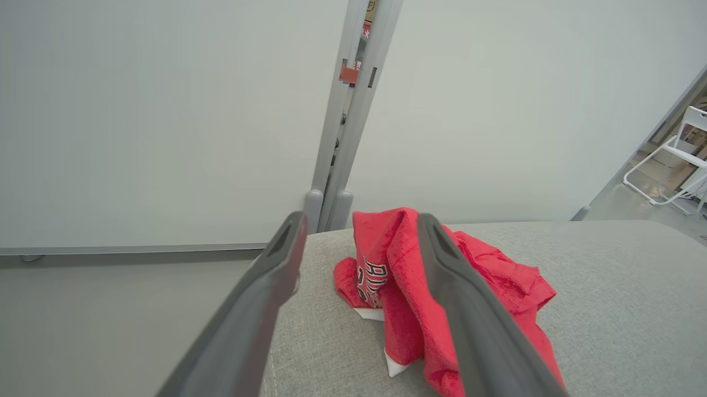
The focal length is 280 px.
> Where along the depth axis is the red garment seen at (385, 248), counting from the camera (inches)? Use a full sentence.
The red garment seen at (385, 248) appears at a camera distance of 8.3 in.
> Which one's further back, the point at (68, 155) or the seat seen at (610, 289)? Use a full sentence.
Between the point at (68, 155) and the seat seen at (610, 289), the one lying at greater depth is the point at (68, 155).
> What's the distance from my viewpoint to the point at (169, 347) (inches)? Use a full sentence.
The point at (169, 347) has a depth from the camera of 19.2 in.
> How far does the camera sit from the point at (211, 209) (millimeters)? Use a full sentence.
The distance between the lens and the point at (211, 209) is 553 mm.
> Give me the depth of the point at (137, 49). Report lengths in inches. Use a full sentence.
The point at (137, 49) sits 14.3 in from the camera.
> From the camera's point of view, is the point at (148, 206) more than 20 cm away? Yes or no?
Yes.
